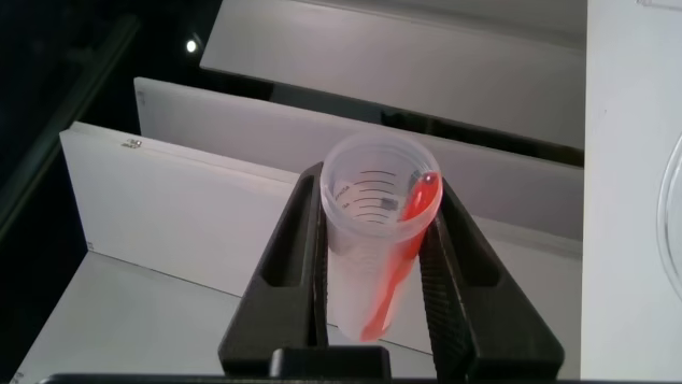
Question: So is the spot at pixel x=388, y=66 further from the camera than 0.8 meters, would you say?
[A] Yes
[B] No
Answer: [A] Yes

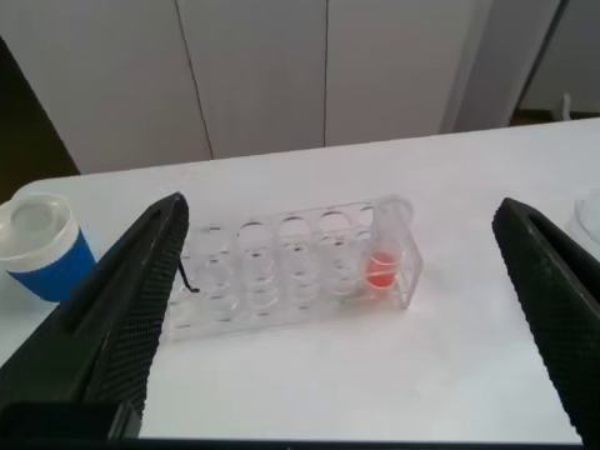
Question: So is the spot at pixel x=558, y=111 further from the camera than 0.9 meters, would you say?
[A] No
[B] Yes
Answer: [B] Yes

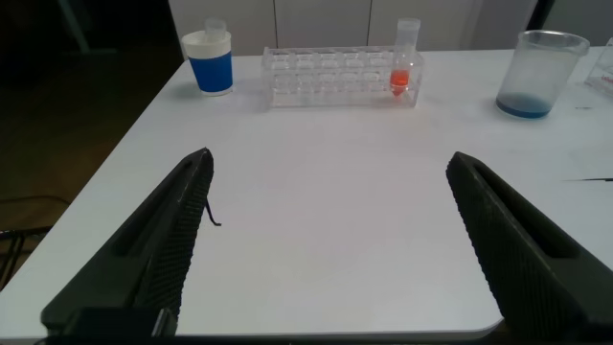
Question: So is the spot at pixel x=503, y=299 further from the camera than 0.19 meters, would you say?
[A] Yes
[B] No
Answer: [B] No

